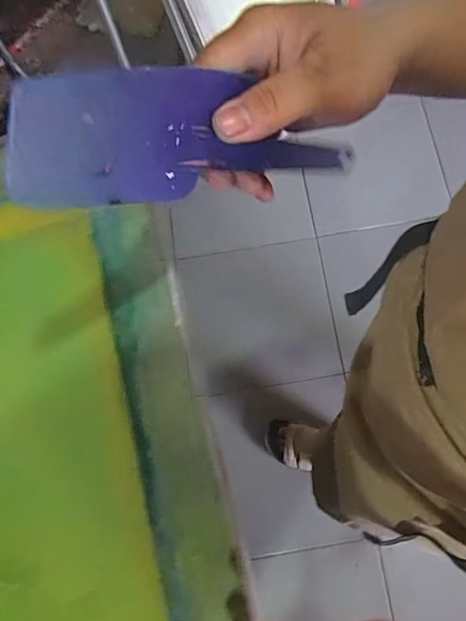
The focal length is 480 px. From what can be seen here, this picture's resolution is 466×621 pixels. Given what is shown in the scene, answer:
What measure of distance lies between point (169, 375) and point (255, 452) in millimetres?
935

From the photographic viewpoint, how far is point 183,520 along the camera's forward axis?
254 millimetres

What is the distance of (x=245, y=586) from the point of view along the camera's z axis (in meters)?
0.237

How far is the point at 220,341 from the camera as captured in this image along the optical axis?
1.232 metres

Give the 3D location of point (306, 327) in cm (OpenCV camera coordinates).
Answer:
(20.4, 5.5, 123.5)

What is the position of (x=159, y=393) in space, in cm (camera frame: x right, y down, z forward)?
(-3.9, 5.1, 28.2)

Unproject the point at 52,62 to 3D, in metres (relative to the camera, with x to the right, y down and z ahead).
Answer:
(-0.559, -0.786, 1.731)

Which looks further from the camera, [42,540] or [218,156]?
[42,540]

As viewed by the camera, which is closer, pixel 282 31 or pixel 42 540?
pixel 282 31

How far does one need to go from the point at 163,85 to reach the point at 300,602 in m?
1.079

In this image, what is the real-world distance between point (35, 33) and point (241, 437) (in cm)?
139.3

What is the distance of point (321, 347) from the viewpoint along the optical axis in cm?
122.8

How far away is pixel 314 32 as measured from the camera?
211 millimetres

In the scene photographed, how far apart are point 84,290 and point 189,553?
163mm

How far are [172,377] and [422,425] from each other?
17.3cm

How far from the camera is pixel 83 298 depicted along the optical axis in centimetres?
30.4

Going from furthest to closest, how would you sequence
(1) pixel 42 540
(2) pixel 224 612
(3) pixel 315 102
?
(1) pixel 42 540 → (2) pixel 224 612 → (3) pixel 315 102

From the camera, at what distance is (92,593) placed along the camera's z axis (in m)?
0.249

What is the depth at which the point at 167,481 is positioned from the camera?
0.261 meters

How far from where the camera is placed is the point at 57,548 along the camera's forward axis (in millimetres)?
259

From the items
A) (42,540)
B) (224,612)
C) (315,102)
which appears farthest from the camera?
(42,540)

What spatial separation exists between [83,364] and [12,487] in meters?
0.075
